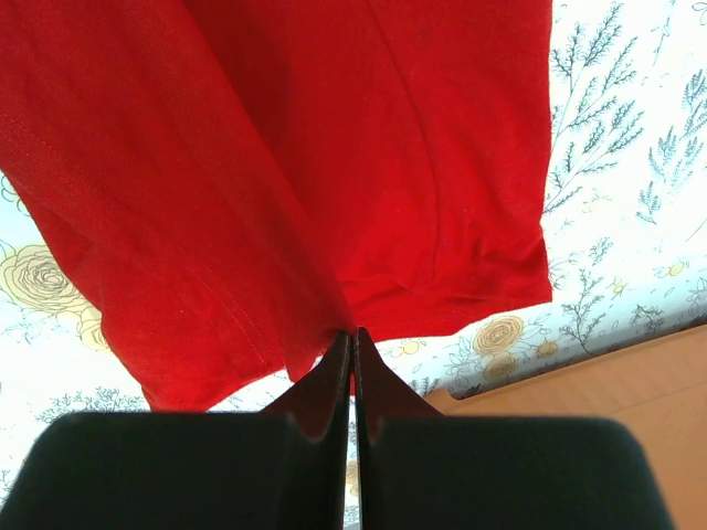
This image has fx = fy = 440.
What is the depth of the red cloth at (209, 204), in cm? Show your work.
Physical size ≈ 23.1 cm
Opposite edges: (27, 204), (541, 204)
Apparent size = 541 − 27 = 514 px
Distance = focal length × physical size / apparent size = 440 × 23.1 / 514 = 19.8 cm
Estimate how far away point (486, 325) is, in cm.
29.3
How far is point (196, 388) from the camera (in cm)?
23.8
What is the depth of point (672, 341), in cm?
32.5
